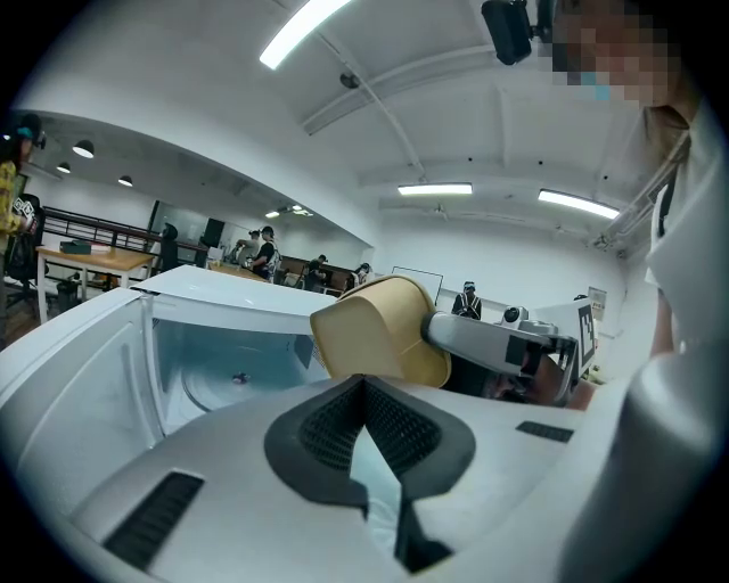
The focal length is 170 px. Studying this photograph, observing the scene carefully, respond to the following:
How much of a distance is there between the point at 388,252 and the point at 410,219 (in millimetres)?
1003

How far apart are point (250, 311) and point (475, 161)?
134.32 inches

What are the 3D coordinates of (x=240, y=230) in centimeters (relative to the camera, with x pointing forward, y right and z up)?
(476.9, -401.8, 199.2)

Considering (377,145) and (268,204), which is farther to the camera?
(268,204)

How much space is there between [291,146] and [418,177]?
7.595 feet

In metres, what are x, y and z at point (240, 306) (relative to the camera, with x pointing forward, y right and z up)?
(0.191, -0.155, -0.020)

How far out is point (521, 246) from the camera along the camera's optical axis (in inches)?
107.15

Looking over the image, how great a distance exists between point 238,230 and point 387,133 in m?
5.168

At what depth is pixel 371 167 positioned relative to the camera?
3101mm

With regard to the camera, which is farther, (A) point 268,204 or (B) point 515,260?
(A) point 268,204

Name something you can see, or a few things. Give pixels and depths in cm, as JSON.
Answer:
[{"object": "container", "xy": [376, 329], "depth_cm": 11.1}]

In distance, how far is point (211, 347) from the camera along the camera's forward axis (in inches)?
14.01

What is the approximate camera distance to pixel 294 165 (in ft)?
7.877

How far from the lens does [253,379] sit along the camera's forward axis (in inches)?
13.03

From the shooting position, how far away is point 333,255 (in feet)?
16.195

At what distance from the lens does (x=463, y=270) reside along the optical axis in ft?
10.946

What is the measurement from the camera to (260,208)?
4924mm

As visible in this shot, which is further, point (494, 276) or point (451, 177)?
point (494, 276)
